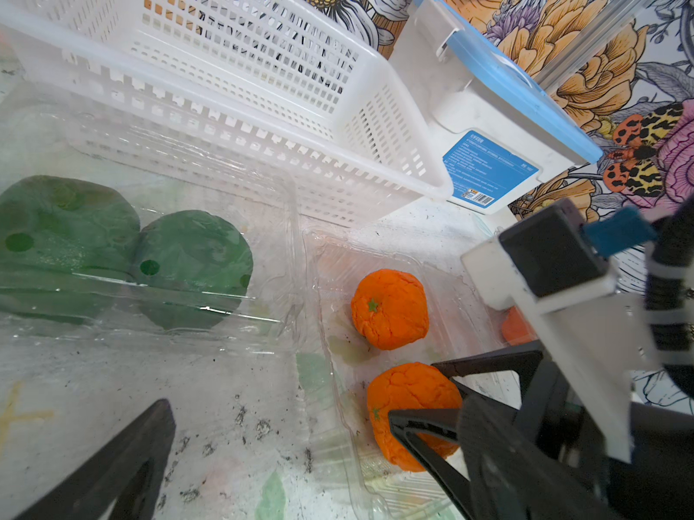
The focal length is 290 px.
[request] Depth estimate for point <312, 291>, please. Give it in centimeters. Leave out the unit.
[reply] 25.6
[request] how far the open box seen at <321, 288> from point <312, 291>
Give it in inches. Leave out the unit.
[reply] 0.4
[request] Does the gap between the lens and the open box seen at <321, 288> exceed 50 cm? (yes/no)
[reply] no
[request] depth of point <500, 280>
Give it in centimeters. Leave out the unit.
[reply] 14.6
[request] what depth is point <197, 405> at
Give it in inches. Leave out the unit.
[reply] 6.6
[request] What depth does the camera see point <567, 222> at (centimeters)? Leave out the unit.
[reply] 12.4
